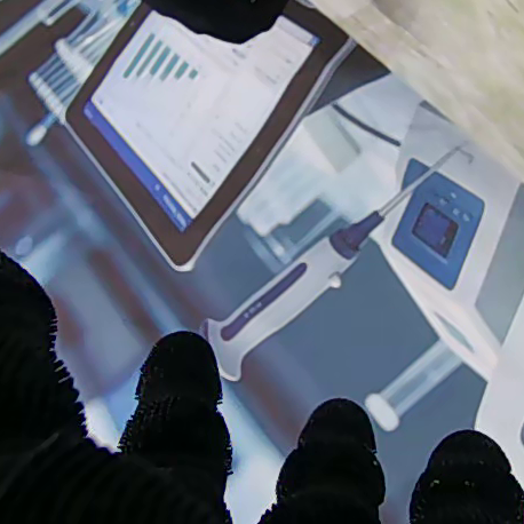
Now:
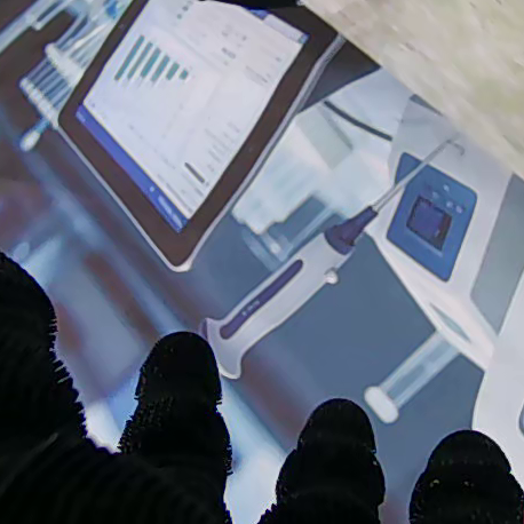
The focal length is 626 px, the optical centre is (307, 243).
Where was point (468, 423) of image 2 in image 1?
[469, 426]
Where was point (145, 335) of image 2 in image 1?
[146, 334]
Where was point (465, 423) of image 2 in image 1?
[466, 426]
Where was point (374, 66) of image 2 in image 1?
[385, 71]
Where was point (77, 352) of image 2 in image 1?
[77, 349]
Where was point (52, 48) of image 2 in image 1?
[62, 44]
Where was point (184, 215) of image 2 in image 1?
[189, 215]
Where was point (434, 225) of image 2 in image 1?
[440, 233]
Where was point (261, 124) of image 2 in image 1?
[269, 125]
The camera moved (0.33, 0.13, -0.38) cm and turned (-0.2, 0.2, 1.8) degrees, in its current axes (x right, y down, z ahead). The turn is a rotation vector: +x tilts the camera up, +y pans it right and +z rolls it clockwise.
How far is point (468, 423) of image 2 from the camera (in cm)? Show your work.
In image 1: (469, 426)
Lens distortion: small
With the camera's turn undone = (469, 426) rotated by (0.2, -0.2, -1.8) degrees = (472, 418)
Shift in y = 418 - 423 = -5 px, too small to triangulate
Estimated depth: about 61.1 cm
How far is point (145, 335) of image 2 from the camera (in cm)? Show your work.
In image 1: (146, 334)
Lens distortion: small
With the camera's turn undone = (146, 334) rotated by (0.2, -0.2, -1.8) degrees = (147, 337)
Shift in x = 147 - 145 = 2 px, too small to triangulate
Estimated depth: about 78.5 cm
